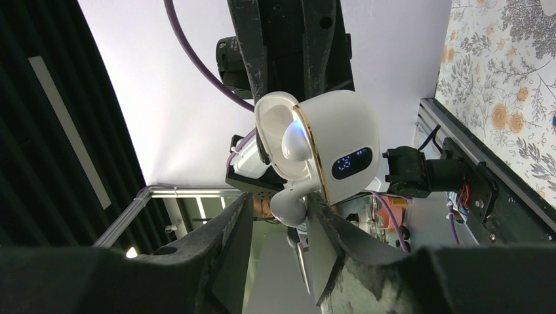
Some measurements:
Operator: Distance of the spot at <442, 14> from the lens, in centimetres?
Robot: ~66.5 cm.
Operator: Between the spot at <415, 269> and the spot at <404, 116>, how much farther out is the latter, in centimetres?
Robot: ~76.7 cm.
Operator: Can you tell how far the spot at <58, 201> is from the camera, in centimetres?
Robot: ~190.2 cm.
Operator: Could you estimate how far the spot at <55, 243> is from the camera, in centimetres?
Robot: ~188.6 cm.
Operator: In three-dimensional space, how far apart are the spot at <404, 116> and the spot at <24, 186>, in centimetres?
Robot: ~212.6 cm.
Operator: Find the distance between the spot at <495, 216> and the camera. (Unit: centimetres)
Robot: ~43.6 cm.
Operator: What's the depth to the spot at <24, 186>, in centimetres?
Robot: ~170.2 cm.
